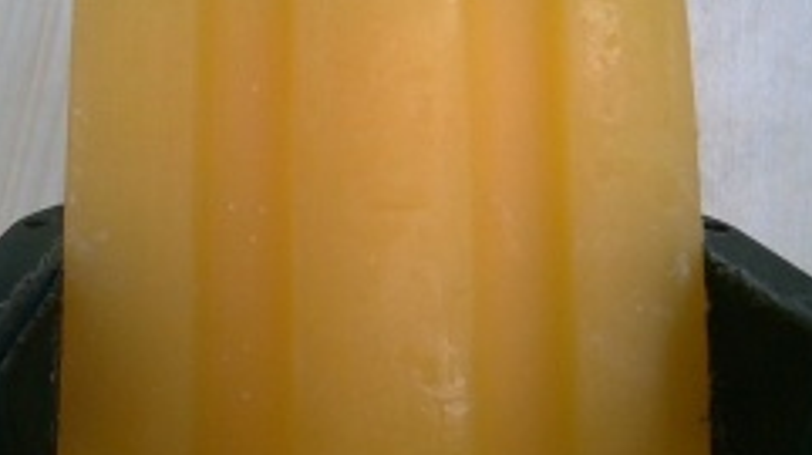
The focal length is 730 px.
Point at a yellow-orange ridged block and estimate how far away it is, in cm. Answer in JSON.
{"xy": [385, 345], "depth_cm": 7.3}
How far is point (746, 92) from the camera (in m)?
0.188
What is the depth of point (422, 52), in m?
0.075
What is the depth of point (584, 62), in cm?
7.7
